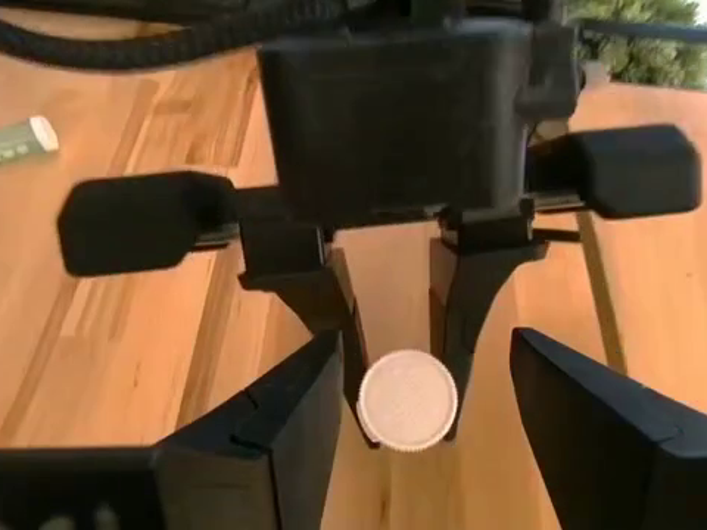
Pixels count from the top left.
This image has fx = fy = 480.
Compute the norm of the vector from the spot at pixel (92, 327) to the spot at pixel (329, 455). (in inches) A rough figure will do.
11 inches
Compute the norm of the vector from the spot at pixel (327, 259) to the spot at pixel (335, 411). (in inches) A rough figure will do.
3 inches
Compute the norm of the vector from the spot at pixel (673, 283) to the spot at pixel (366, 158). (in inches) A rough figure will do.
6 inches
The spot at pixel (673, 283) vs the spot at pixel (92, 327): is the first one nearer the camera?
yes
Please report the distance between the lens and the spot at pixel (366, 158). (in inches) A rough figure will do.
4 inches
